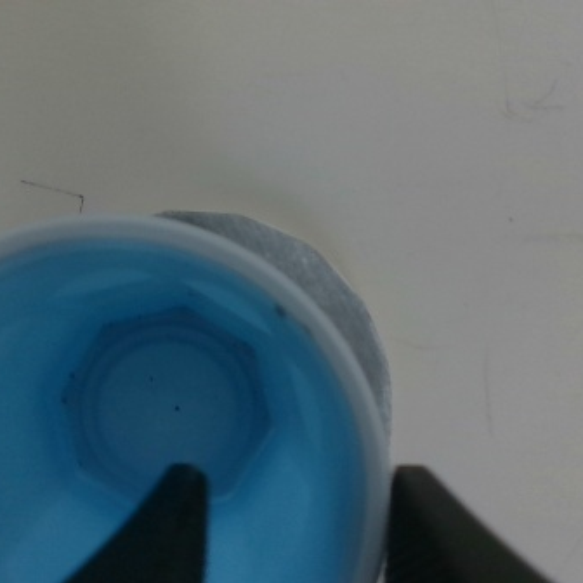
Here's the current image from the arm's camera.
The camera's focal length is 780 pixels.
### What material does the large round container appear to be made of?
The container appears to be made of plastic.

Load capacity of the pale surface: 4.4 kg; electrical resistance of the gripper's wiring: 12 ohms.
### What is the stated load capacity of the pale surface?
The stated load capacity of the pale surface is 4.4 kg.

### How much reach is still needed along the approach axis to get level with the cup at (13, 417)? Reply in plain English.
Roughly 0.017 metres.

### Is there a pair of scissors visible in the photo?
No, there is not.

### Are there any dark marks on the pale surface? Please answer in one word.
Yes

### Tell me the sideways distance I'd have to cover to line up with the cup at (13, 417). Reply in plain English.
That's 0.046 metres left.

